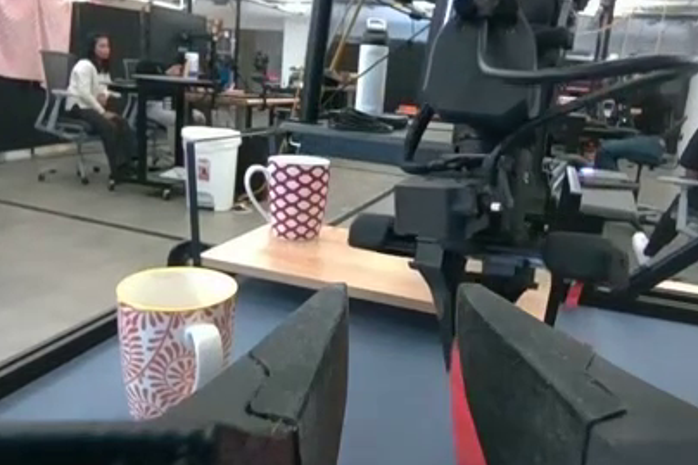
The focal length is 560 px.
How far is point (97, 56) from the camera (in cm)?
426.2
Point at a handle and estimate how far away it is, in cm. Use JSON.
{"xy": [201, 334], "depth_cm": 36.5}
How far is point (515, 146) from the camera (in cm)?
34.1
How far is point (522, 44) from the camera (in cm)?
31.2
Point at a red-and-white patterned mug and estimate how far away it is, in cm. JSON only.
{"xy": [298, 175], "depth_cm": 71.4}
